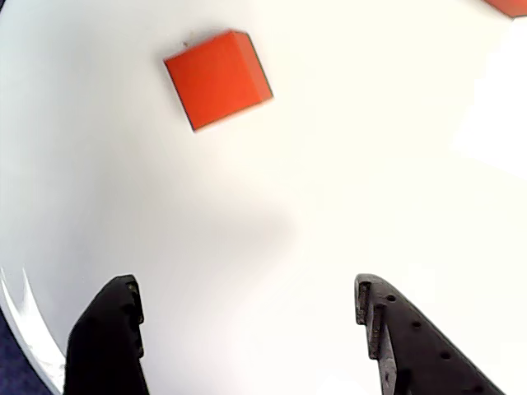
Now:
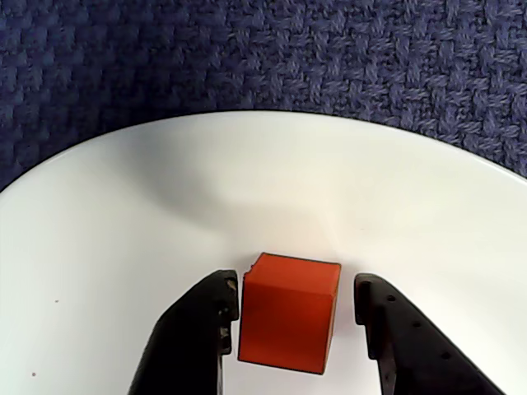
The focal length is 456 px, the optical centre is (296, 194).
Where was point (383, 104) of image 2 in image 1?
out of view
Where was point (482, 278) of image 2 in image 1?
out of view
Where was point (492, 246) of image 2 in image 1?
out of view
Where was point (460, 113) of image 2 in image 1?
out of view
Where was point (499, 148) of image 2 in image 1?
out of view
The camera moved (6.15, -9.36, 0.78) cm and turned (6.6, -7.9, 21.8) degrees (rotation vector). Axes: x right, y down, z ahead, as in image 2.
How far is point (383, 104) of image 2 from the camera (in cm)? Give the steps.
Match in image 1: out of view, so can't triangulate
Depth ~ 11.5 cm
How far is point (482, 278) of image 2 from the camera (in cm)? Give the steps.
Match in image 1: out of view, so can't triangulate
Depth ~ 11.7 cm
